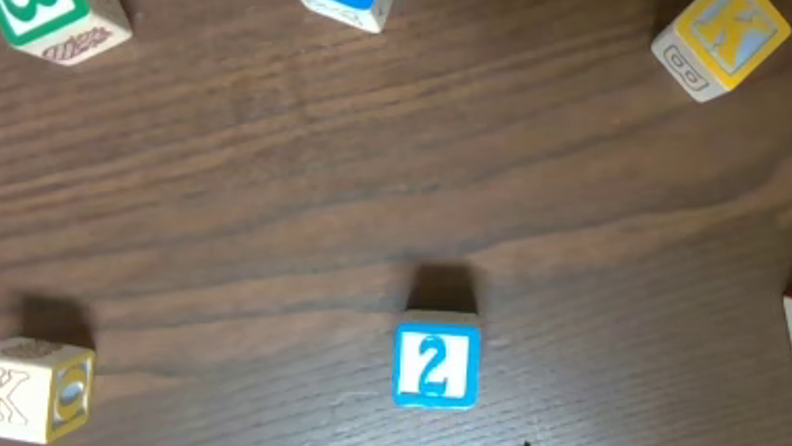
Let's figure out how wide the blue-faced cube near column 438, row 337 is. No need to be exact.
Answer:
3 centimetres
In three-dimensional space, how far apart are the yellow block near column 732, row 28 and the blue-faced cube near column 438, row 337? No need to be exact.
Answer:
14 centimetres
